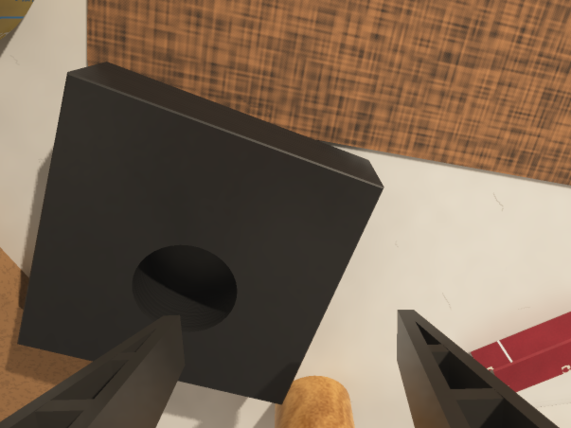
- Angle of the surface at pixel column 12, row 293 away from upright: 0°
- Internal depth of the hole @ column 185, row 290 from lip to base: 0.9 in
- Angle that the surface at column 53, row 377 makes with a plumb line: 78°
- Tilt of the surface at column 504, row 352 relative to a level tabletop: 90°
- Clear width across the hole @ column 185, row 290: 1.4 in
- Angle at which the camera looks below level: 67°
